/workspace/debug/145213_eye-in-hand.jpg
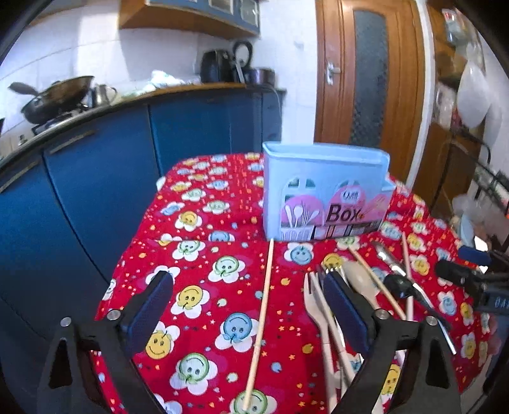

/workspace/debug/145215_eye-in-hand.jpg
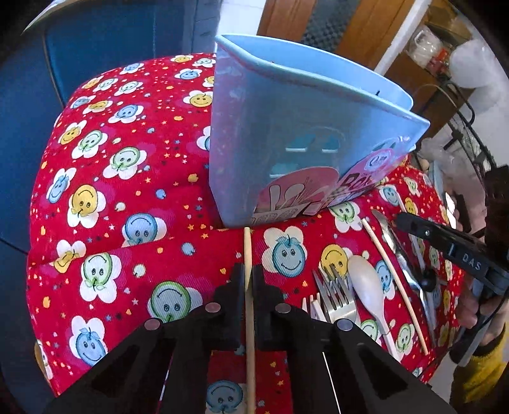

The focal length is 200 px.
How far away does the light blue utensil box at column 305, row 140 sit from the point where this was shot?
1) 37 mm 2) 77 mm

2

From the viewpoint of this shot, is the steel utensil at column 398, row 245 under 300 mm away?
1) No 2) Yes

2

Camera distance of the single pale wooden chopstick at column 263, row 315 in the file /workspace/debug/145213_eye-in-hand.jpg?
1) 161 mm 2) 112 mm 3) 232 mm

1

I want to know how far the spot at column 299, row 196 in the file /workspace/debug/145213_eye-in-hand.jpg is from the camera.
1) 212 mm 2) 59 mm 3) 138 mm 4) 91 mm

1

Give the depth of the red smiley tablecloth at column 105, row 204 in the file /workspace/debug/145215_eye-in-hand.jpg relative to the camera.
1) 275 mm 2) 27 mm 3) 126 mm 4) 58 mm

3

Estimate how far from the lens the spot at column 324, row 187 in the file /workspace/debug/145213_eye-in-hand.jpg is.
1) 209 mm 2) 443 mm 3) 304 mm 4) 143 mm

1

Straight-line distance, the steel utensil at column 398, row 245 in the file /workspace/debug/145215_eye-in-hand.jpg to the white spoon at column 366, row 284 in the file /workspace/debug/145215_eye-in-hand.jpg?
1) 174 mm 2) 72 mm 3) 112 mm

2

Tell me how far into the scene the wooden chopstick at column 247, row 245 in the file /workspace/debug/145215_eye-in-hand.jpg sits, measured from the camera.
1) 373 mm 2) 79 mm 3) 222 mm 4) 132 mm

4

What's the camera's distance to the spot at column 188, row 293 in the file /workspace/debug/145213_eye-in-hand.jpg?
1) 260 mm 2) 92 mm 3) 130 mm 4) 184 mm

4

